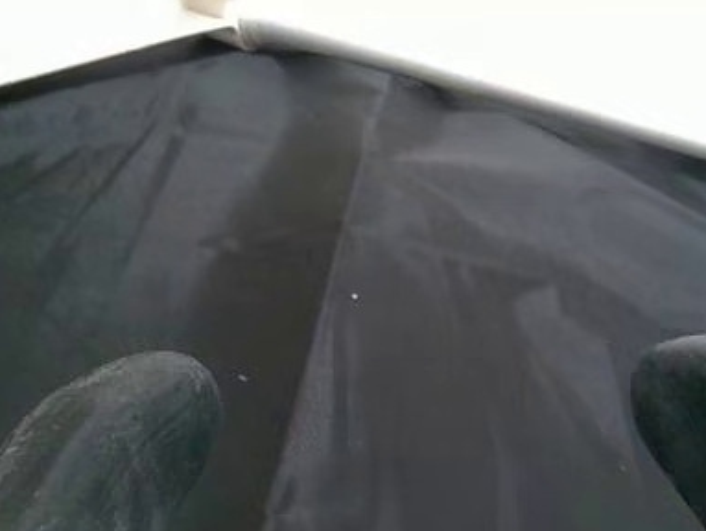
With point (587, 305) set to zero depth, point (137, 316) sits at -4.9 centimetres.
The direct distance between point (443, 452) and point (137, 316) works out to 11.4 centimetres.
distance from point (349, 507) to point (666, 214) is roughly 26.5 centimetres
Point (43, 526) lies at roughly 6.3 centimetres from the camera.
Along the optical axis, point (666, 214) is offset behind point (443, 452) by 16.1 centimetres.
